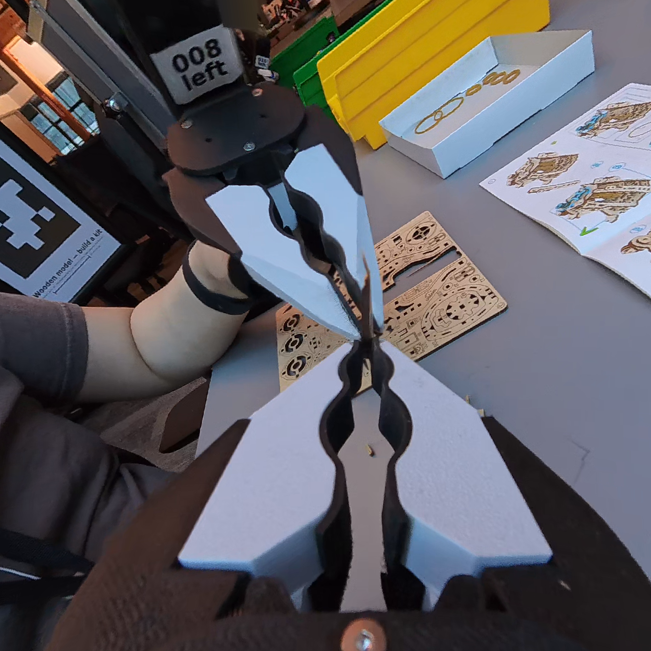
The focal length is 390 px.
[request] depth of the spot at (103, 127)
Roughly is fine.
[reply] 36 in
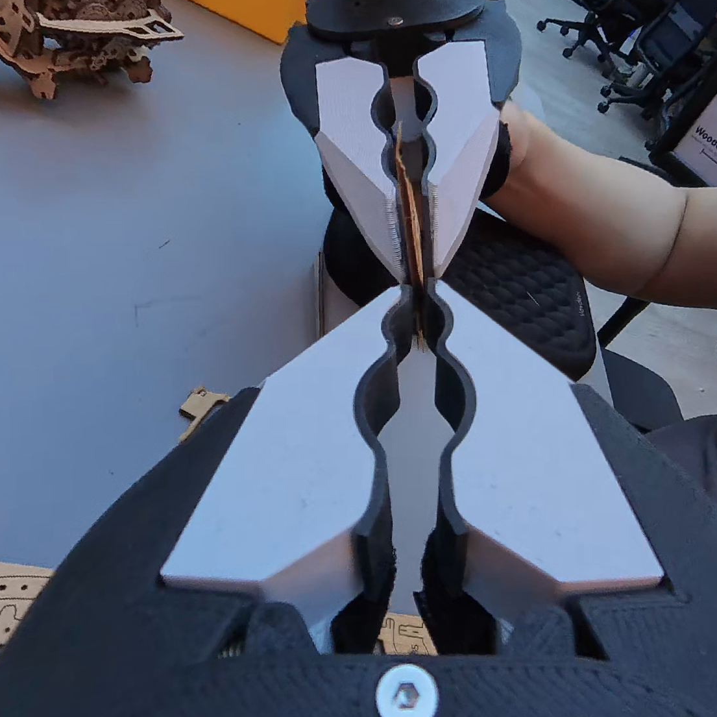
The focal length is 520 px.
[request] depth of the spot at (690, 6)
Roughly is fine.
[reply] 108 in
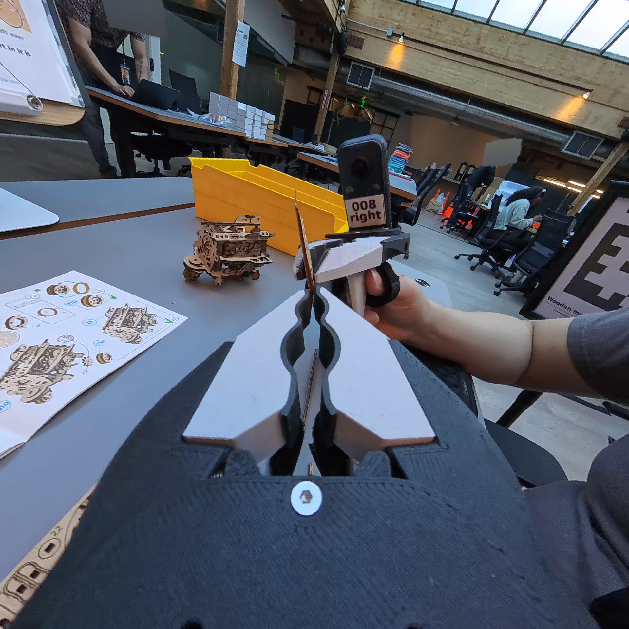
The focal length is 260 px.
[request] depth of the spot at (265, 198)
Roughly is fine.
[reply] 18 in
